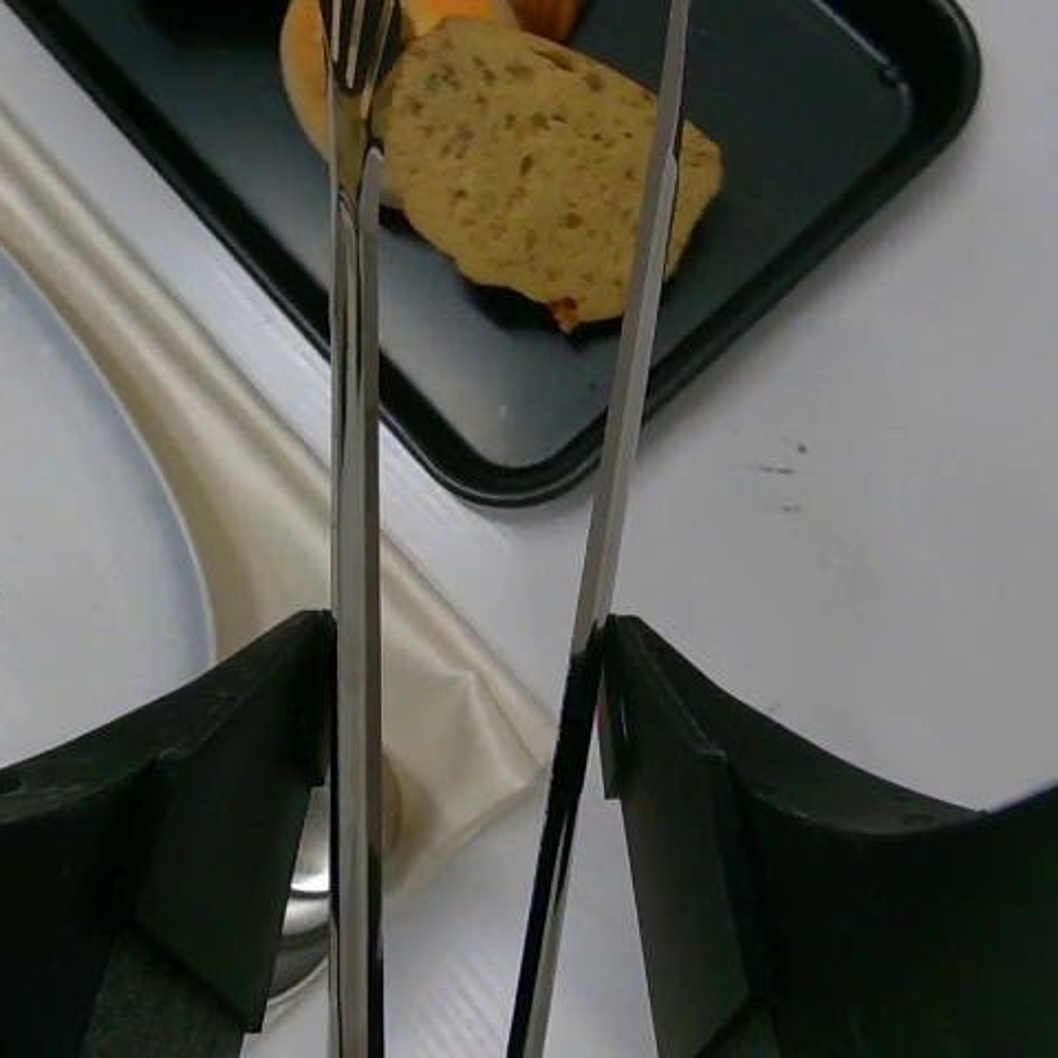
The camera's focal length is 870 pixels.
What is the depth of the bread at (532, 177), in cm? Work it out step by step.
True size ≈ 8.3 cm
Edges: (386, 153), (640, 196)
Apparent size = √((640 - 386)² + (196 - 153)²) = 258 px
Distance from the camera = focal length · true size / apparent size = 870 · 8.3 / 258 = 28.0 cm
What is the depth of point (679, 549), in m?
0.307
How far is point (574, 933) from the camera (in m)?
0.299
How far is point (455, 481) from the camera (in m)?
0.296
